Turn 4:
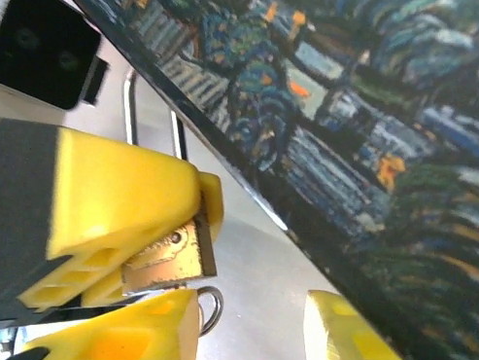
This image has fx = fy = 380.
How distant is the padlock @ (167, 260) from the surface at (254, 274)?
about 7.0 centimeters
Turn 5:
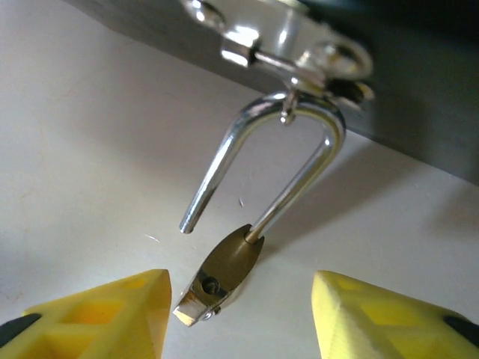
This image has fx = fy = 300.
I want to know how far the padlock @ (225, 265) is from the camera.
about 8.5 centimeters
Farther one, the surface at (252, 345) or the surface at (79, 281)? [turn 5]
the surface at (79, 281)
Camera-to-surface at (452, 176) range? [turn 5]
about 9.0 centimeters
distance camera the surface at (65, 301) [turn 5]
about 7.0 centimeters
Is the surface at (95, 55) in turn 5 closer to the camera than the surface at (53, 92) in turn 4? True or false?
true
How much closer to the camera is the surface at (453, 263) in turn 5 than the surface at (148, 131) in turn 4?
14.2 centimeters
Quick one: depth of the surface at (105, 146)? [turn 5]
about 13.9 centimeters
